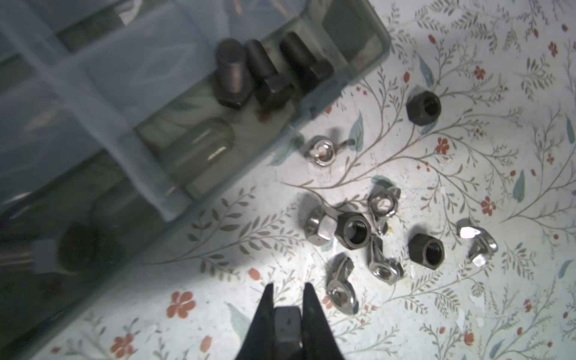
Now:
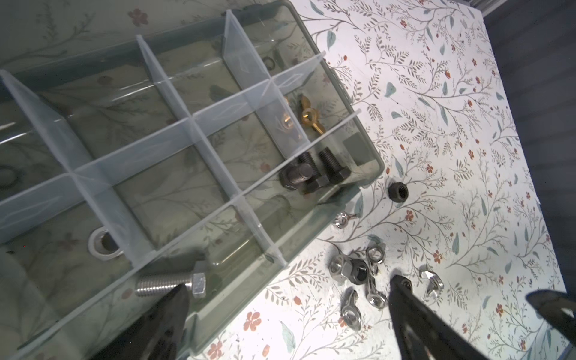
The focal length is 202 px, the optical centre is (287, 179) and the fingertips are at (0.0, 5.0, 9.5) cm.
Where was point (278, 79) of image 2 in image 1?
out of view
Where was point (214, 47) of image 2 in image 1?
out of view
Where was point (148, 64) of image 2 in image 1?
out of view
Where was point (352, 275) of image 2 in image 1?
[341, 235]
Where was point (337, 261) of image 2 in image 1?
[315, 215]
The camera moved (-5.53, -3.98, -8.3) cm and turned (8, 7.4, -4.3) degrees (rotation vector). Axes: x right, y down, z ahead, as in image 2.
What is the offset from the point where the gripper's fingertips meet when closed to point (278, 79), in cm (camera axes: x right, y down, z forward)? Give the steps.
Match in image 1: out of view, so can't triangulate
Estimated depth: about 18.1 cm
Right of the camera: about -0.8 cm
Down from the camera: about -8.4 cm
Offset = (right, down, depth) - fingertips = (-0.8, -8.4, 18.1) - (0.0, 5.0, 9.5) = (-0.8, -13.4, 8.6) cm
Would the fingertips close on that exact spot? no
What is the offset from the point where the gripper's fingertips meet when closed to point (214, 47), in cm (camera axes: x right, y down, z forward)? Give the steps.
Match in image 1: out of view, so can't triangulate
Estimated depth: about 20.7 cm
Right of the camera: about -7.6 cm
Down from the camera: about -12.7 cm
Offset = (right, down, depth) - fingertips = (-7.6, -12.7, 20.7) - (0.0, 5.0, 9.5) = (-7.6, -17.7, 11.2) cm
Would the fingertips close on that exact spot? no
